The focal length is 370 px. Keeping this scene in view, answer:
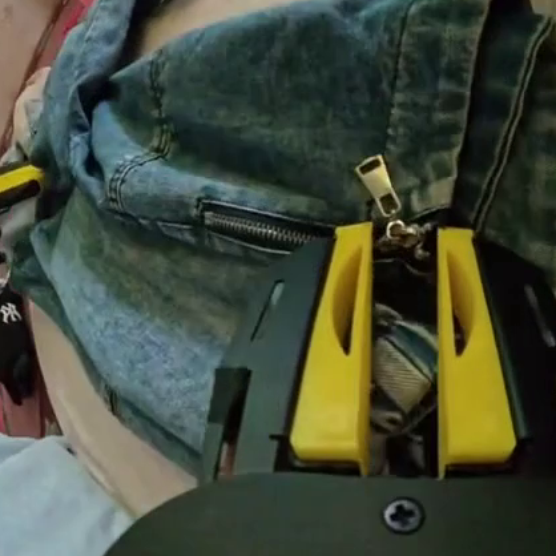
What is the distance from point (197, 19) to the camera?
0.345 meters

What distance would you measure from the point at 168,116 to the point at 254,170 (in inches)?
4.09

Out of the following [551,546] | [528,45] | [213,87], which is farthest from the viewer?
[213,87]

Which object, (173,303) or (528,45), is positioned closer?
(528,45)

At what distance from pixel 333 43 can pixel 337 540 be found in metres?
0.199

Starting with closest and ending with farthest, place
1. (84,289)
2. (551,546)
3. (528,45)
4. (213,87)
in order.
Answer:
(551,546), (528,45), (213,87), (84,289)

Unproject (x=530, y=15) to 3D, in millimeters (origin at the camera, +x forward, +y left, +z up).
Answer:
(114, -108, 121)

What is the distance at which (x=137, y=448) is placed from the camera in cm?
34.3

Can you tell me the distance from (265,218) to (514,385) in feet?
0.492

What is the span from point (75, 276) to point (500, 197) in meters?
0.344

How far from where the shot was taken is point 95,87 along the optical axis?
348mm

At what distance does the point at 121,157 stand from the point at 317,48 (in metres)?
0.175

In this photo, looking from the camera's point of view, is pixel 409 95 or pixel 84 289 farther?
pixel 84 289

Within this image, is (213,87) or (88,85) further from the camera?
(88,85)

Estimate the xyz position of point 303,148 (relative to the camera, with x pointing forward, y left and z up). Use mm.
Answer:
(191, -12, 68)

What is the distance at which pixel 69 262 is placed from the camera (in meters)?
0.347

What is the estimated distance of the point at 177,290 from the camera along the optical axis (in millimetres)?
251

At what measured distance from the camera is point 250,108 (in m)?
0.212

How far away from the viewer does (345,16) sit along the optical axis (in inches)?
6.33

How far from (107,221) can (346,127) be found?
0.231 m

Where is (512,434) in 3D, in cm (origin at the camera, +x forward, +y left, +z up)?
(5.5, -4.0, -3.0)

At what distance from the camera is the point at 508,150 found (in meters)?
0.132

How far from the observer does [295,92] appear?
19.0 cm
